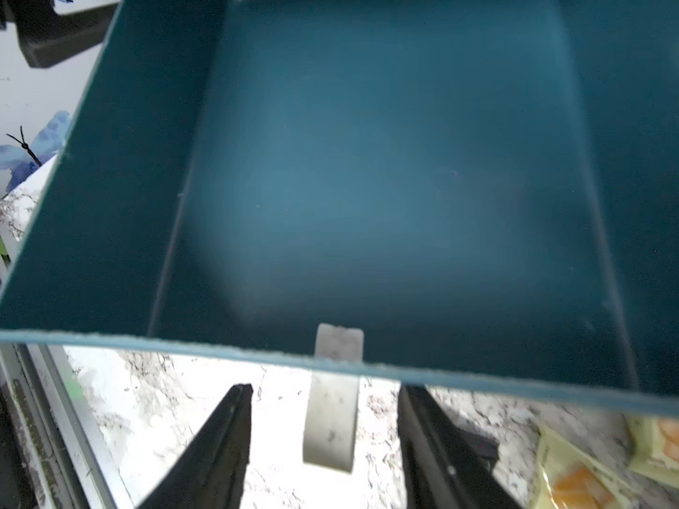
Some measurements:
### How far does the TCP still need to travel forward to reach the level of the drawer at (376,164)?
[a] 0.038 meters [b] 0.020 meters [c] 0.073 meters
[c]

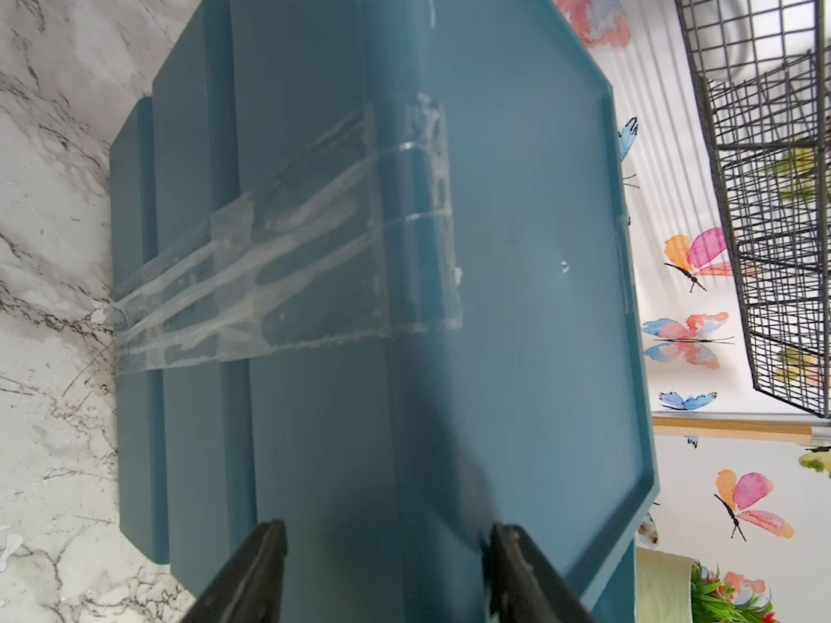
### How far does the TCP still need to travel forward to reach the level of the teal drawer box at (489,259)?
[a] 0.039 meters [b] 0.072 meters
[a]

